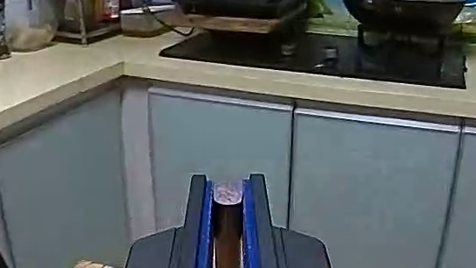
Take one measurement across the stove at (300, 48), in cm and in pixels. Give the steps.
Physical size ~ 74.9 cm
Edges: (190, 37), (466, 65)
Size in the image = sqrt((466 - 190)**2 + (65 - 37)**2) = 277 px
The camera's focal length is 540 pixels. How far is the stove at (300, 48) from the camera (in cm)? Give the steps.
Depth = focal length * physical size / size in the image = 540 * 74.9 / 277 = 146.0 cm
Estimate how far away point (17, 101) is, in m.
0.995
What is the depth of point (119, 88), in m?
1.333
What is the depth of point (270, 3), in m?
1.305
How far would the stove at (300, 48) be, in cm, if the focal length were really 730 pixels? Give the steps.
Depth = focal length * physical size / size in the image = 730 * 74.9 / 277 = 197.4 cm
